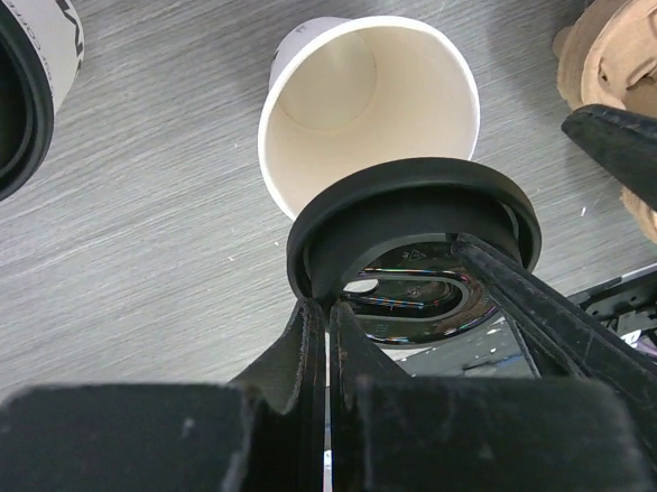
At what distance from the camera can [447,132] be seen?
0.194 meters

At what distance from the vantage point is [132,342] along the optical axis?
13.65 inches

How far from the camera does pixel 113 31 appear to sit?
0.753ft

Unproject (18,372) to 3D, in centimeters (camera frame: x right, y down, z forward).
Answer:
(-24.2, 9.9, 34.2)

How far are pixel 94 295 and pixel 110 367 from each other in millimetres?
76

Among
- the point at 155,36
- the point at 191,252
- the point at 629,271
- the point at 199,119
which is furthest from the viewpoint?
the point at 629,271

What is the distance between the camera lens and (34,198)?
0.270 meters

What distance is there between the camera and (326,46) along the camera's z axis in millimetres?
253

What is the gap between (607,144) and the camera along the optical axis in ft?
0.373

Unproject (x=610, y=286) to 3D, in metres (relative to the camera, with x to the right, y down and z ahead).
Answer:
(0.273, 0.039, 0.417)

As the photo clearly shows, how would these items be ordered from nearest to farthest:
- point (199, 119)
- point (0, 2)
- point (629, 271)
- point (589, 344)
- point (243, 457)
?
point (243, 457) → point (589, 344) → point (0, 2) → point (199, 119) → point (629, 271)

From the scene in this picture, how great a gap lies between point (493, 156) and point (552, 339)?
9.44 inches

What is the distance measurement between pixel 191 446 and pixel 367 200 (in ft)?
0.350

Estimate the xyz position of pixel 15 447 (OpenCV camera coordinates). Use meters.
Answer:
(-0.022, 0.014, 0.031)

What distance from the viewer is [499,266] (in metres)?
0.112

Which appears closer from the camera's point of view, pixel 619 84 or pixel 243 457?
pixel 243 457

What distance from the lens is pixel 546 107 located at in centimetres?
30.0

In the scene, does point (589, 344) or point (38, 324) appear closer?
point (589, 344)

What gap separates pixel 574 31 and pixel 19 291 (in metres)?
0.379

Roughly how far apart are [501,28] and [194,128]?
0.195 meters

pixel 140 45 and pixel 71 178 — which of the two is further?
pixel 71 178

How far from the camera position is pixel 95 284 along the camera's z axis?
12.23 inches

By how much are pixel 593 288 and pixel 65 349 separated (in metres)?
0.465
